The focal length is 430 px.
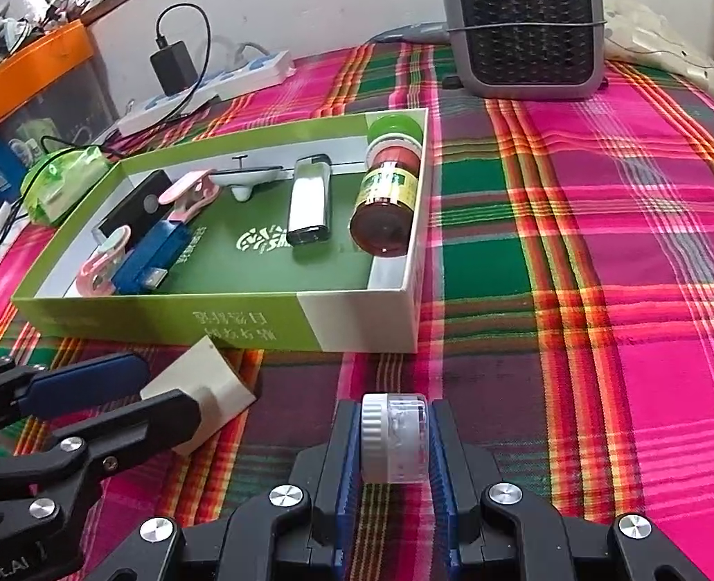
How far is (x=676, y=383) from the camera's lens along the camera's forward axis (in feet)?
0.383

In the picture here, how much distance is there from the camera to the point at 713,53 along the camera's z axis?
37.0cm

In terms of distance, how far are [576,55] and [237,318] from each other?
27.6 cm

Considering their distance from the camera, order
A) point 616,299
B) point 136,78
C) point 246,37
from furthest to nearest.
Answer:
point 136,78 > point 246,37 > point 616,299

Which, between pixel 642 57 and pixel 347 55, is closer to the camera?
pixel 642 57

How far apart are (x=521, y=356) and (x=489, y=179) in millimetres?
116

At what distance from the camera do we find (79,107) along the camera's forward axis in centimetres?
54.9

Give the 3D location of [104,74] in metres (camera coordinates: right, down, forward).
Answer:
(-0.450, -0.379, 0.583)

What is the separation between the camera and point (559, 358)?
0.139 meters

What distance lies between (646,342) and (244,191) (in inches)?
8.92

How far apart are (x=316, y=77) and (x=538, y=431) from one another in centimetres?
42.9

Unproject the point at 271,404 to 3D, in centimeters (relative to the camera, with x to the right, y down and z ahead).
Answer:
(-3.4, 4.4, 15.8)

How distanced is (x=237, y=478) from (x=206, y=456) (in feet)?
0.060

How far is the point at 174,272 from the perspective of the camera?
0.735ft

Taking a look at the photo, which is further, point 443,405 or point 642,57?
point 642,57

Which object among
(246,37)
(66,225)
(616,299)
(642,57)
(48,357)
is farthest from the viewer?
(246,37)

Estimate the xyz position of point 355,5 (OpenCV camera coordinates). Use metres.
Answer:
(-0.009, -0.377, 0.473)

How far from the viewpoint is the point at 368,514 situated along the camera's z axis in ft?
0.395

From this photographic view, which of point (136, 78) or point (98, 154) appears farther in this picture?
point (136, 78)

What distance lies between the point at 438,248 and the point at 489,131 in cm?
11.9

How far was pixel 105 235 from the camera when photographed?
0.232 m

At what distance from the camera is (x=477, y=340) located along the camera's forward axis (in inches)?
6.05

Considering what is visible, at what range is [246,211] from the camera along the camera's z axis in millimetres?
249
